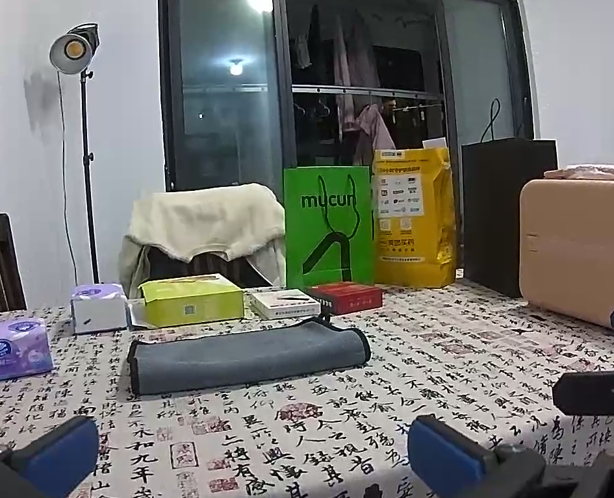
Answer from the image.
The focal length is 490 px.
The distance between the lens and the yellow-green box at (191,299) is 817 millimeters.
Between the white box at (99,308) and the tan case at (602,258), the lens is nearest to the tan case.
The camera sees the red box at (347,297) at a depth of 866 millimeters.
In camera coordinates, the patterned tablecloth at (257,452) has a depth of 393 millimeters.
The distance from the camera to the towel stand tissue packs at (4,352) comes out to 534 millimeters.
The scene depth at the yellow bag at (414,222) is 1058 millimeters.
